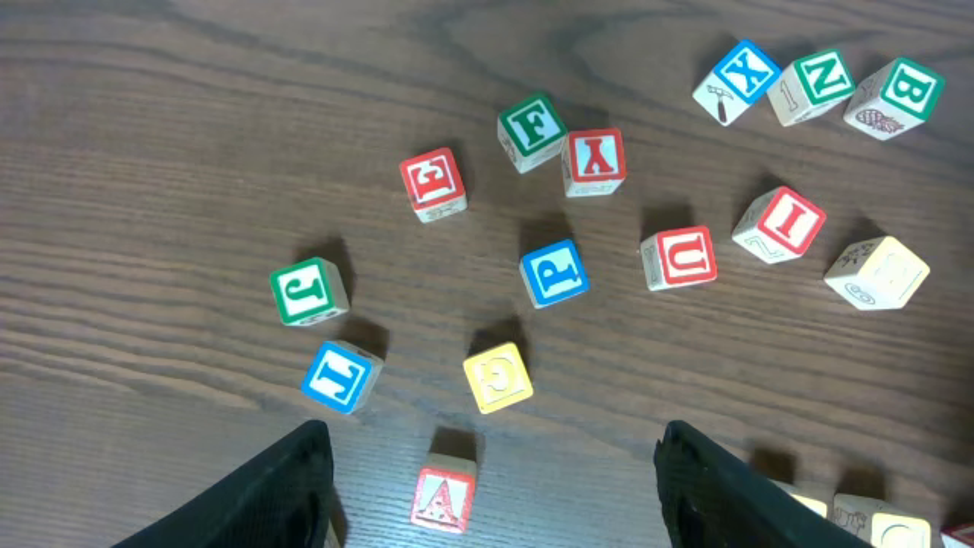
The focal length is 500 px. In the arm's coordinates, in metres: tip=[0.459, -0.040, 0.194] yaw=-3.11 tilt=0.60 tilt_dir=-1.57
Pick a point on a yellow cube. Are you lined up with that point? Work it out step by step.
Yellow cube: pixel (495, 370)
Going straight down, the gripper lands at: (481, 384)
Offset right in the picture ≈ 0.007 m
Offset up in the picture ≈ 0.008 m
Picture right, in the arm's axes = (cos(yaw), sin(yaw)) = (cos(-3.11), sin(-3.11)) = (-1.000, -0.032)
Picture up, in the arm's axes = (-sin(yaw), cos(yaw)) = (0.032, -1.000)
Move = offset right × picture right + offset up × picture up = 0.007 × (-1.000, -0.032) + 0.008 × (0.032, -1.000) = (-0.007, -0.008) m
Target = tip + move = (0.459, -0.040) + (-0.007, -0.008) = (0.452, -0.048) m
Length of the move = √((-0.007)² + (-0.008)²) = 0.011 m
Lined up (within 0.02 m)? 0.011 < 0.02, so yes
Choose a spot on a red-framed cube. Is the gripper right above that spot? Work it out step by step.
Red-framed cube: pixel (431, 174)
Going straight down, the gripper lands at: (481, 384)
Offset right in the picture ≈ -0.029 m
Offset up in the picture ≈ 0.115 m
Picture right, in the arm's axes = (cos(yaw), sin(yaw)) = (cos(-3.11), sin(-3.11)) = (-1.000, -0.032)
Picture up, in the arm's axes = (-sin(yaw), cos(yaw)) = (0.032, -1.000)
Move = offset right × picture right + offset up × picture up = -0.029 × (-1.000, -0.032) + 0.115 × (0.032, -1.000) = (0.033, -0.114) m
Target = tip + move = (0.459, -0.040) + (0.033, -0.114) = (0.492, -0.154) m
Length of the move = √(0.033² + (-0.114)²) = 0.119 m
Lined up (within 0.02 m)? 0.119 ≥ 0.02, so no
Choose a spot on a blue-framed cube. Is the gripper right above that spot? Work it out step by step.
Blue-framed cube: pixel (553, 268)
Going straight down, the gripper lands at: (481, 384)
Offset right in the picture ≈ 0.038 m
Offset up in the picture ≈ 0.063 m
Picture right, in the arm's axes = (cos(yaw), sin(yaw)) = (cos(-3.11), sin(-3.11)) = (-1.000, -0.032)
Picture up, in the arm's axes = (-sin(yaw), cos(yaw)) = (0.032, -1.000)
Move = offset right × picture right + offset up × picture up = 0.038 × (-1.000, -0.032) + 0.063 × (0.032, -1.000) = (-0.036, -0.064) m
Target = tip + move = (0.459, -0.040) + (-0.036, -0.064) = (0.423, -0.104) m
Length of the move = √((-0.036)² + (-0.064)²) = 0.073 m
Lined up (within 0.02 m)? 0.073 ≥ 0.02, so no
